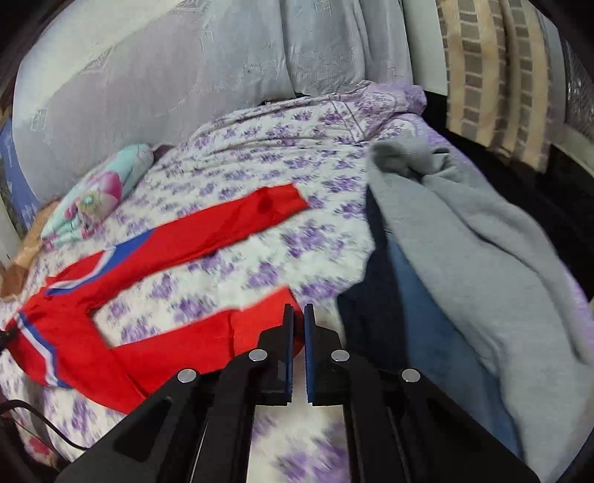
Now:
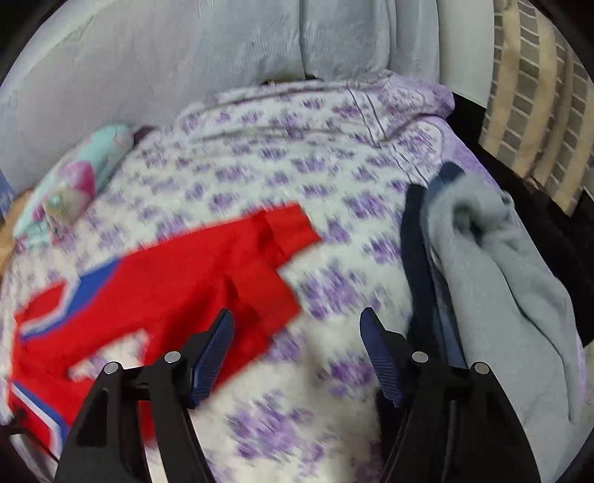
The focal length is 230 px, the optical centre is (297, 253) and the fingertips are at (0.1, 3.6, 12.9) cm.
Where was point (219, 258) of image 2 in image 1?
[224, 223]
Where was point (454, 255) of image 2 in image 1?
[382, 187]
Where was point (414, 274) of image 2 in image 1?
[374, 222]
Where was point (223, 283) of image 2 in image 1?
[229, 237]
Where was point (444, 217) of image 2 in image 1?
[369, 159]
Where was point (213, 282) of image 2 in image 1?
[221, 237]
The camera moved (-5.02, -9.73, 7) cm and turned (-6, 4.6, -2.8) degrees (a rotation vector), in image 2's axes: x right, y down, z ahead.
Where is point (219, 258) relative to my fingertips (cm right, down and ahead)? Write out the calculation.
Match in image 1: (224, 223)
Lens distortion: small
With the camera's turn undone = (224, 223) rotated by (6, -4.6, 2.8) degrees = (204, 193)
Shift in y = 193 - 258 = -65 px
Pixels from centre = 193 - 253 = -60 px
Depth = (focal length * move down - pixels from centre * move ahead) / shift = (230 * (-9.73) - (-60) * 7) / (-65) = (-2237.9 - (-420)) / (-65) = -1817.9 / (-65) = 28.0 cm
Right of the camera ≈ -10.0 cm
Down from the camera ≈ 0.6 cm
Offset = (right, down, depth) - fingertips = (-10.0, 0.6, 28.0) - (0.1, 3.6, 12.9) = (-10.1, -3.0, 15.1) cm
Is that point where the fingertips would close? no
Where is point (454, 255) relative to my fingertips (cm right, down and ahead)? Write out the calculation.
Match in image 1: (382, 187)
Lens distortion: too large to triangulate
Depth by eye ≈ 14.4 cm
Right of the camera ≈ 11.8 cm
Down from the camera ≈ 0.2 cm
Offset = (right, down, depth) - fingertips = (11.8, 0.2, 14.4) - (0.1, 3.6, 12.9) = (11.7, -3.4, 1.5) cm
Is that point where the fingertips would close? no
